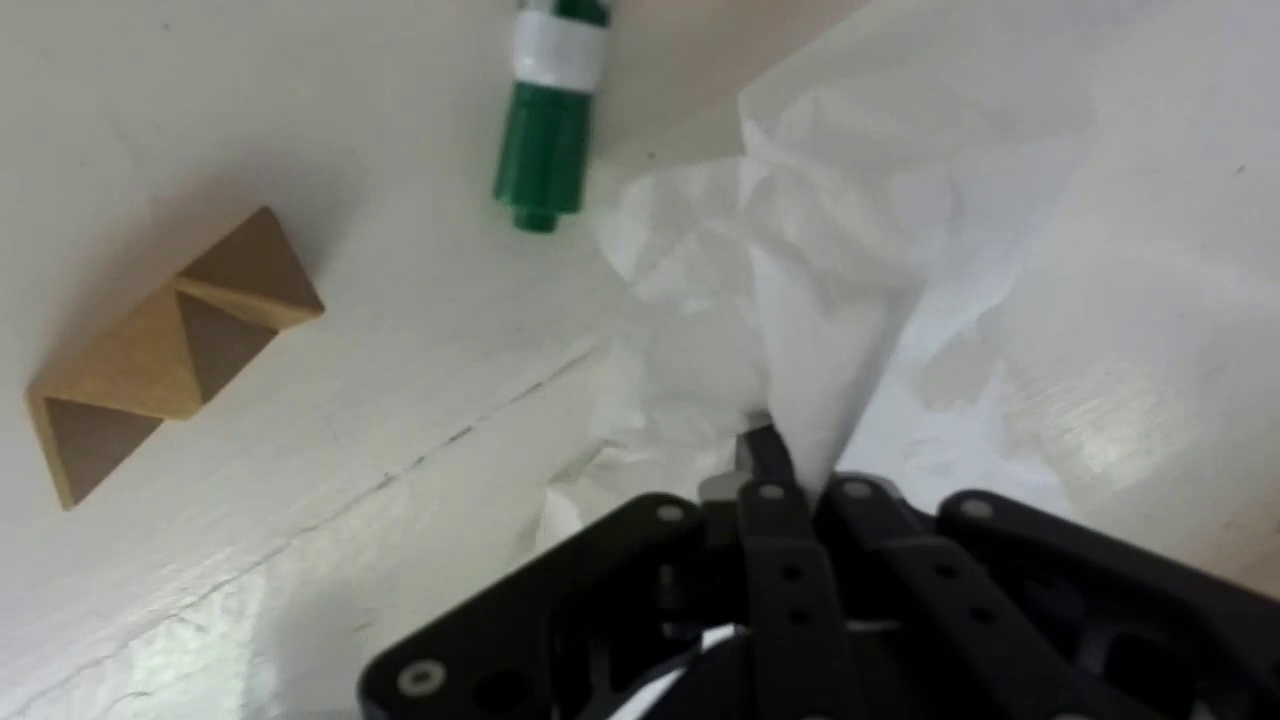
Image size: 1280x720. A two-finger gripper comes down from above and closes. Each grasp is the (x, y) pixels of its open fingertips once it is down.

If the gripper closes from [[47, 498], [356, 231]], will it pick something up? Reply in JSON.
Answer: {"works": true}

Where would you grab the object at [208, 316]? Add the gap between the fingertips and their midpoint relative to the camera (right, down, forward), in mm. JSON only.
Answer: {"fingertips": [[75, 266], [262, 418]], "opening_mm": 44, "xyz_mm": [-95, -3, 149]}

